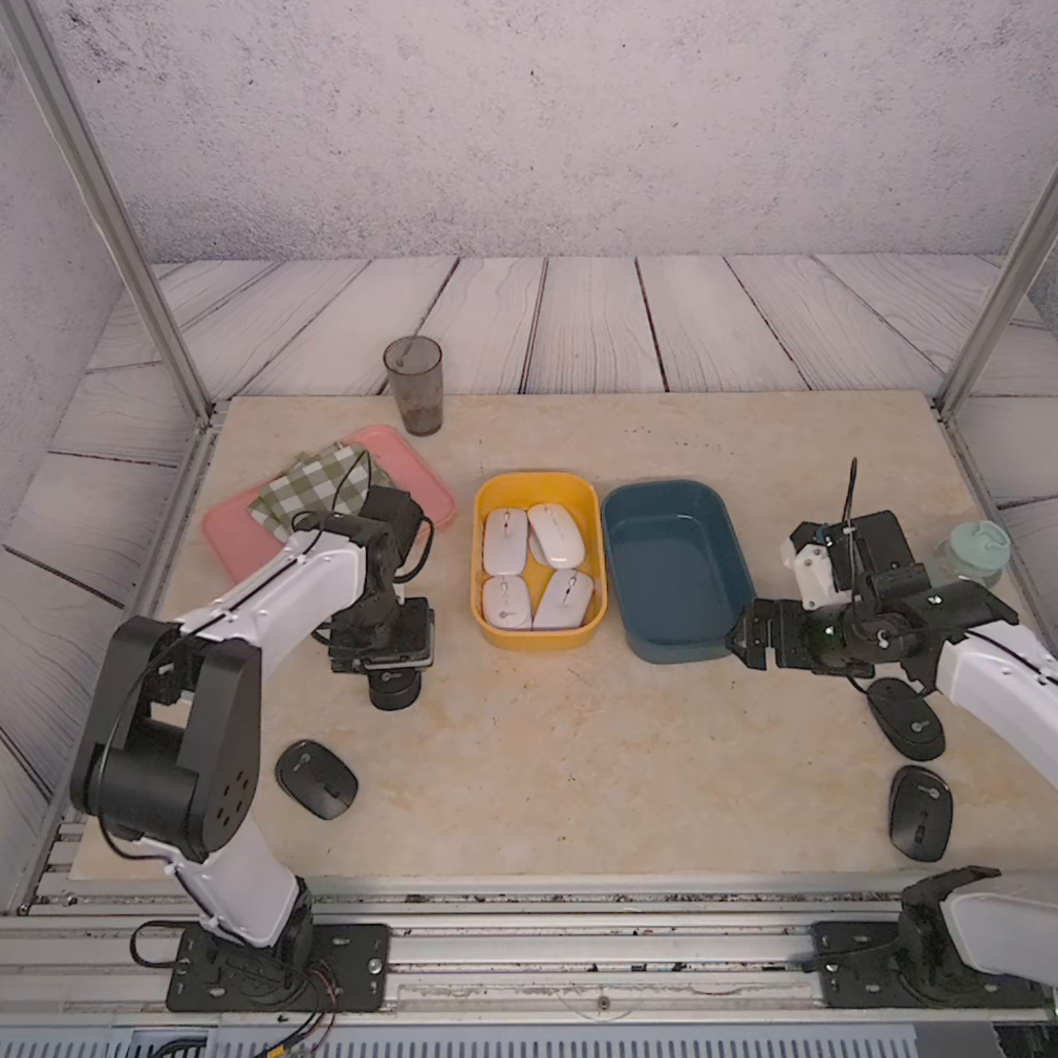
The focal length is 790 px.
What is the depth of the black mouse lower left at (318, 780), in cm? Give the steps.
Physical size ~ 9.1 cm
Edges: (286, 751), (349, 809)
Apparent size = sqrt((349 - 286)**2 + (809 - 751)**2) = 86 px
Distance = focal length * physical size / apparent size = 790 * 9.1 / 86 = 83.6 cm
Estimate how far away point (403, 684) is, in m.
0.87
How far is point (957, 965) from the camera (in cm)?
63.4
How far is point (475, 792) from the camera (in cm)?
86.2
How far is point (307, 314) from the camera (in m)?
1.15
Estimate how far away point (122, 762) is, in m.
0.47
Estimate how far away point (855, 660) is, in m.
0.70
